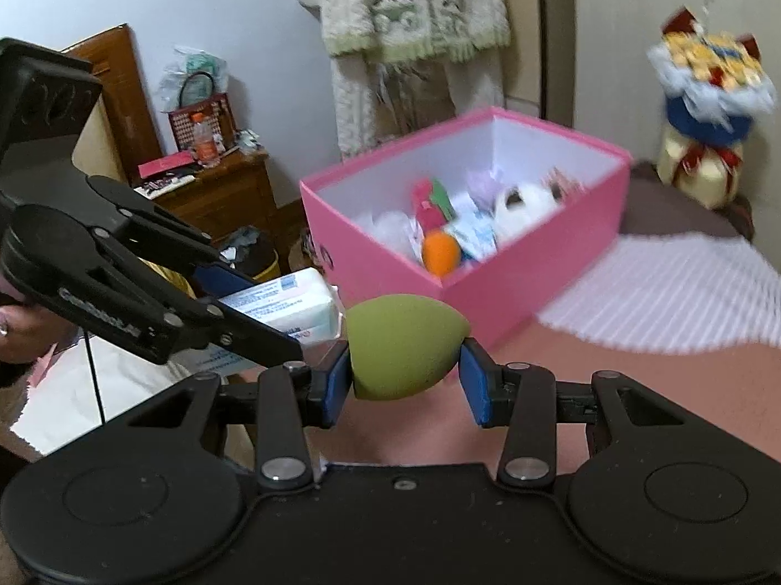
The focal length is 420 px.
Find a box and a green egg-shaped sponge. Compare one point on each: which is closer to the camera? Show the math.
Box: pixel (501, 291), depth ≈ 30.8 cm
Green egg-shaped sponge: pixel (405, 341), depth ≈ 13.2 cm
Depths: 13.2 < 30.8
Answer: green egg-shaped sponge
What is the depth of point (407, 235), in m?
0.485
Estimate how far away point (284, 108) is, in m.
1.537
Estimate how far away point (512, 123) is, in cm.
49.7
